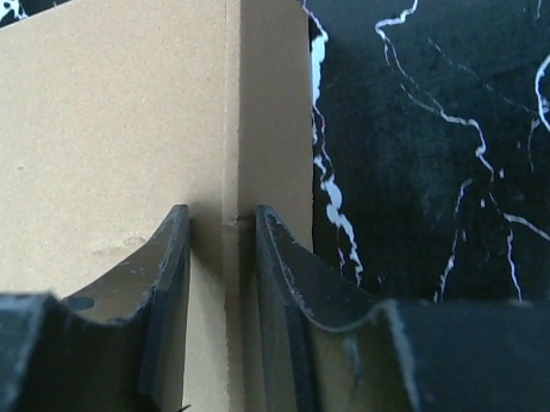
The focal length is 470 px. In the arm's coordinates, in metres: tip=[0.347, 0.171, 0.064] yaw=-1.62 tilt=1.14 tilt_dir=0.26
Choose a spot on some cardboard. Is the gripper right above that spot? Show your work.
Cardboard: pixel (37, 147)
Going straight down, the gripper lands at: (222, 218)
Error right in the picture ≈ -0.086 m
Error up in the picture ≈ 0.032 m
Picture right, in the arm's axes = (cos(yaw), sin(yaw)) = (cos(-1.62), sin(-1.62)) = (-0.049, -0.999)
Picture up, in the arm's axes = (-sin(yaw), cos(yaw)) = (0.999, -0.049)
Move = error right * picture right + error up * picture up = -0.086 * (-0.049, -0.999) + 0.032 * (0.999, -0.049) = (0.036, 0.084) m
New position = tip + move = (0.347, 0.171) + (0.036, 0.084) = (0.383, 0.255) m
Length of the move = sqrt(0.036^2 + 0.084^2) = 0.091 m
Lined up (within 0.02 m)? 0.091 >= 0.02, so no
